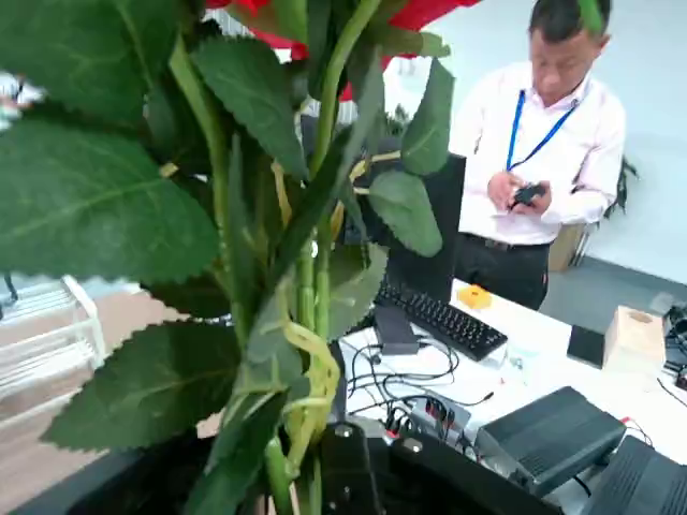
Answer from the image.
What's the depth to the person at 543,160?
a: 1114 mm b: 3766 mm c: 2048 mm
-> a
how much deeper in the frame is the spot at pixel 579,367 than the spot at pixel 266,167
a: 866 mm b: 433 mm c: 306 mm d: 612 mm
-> a
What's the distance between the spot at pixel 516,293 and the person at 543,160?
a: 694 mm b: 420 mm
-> b
